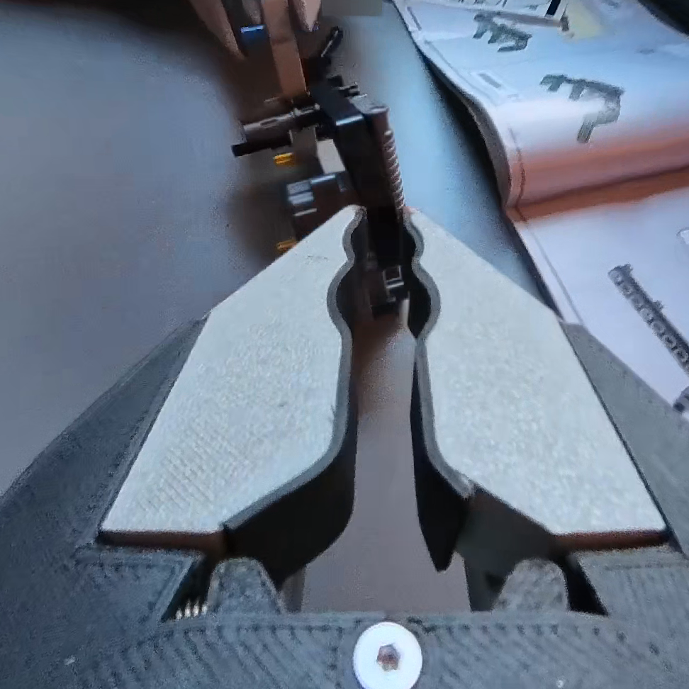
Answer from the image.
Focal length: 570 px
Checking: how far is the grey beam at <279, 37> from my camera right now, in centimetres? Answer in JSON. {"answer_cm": 16.5}
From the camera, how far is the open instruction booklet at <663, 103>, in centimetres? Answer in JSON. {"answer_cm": 20.4}
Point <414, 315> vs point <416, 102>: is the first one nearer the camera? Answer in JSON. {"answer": true}
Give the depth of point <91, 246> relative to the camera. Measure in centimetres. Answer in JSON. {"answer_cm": 23.2}
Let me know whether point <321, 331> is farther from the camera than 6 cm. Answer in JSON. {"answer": true}
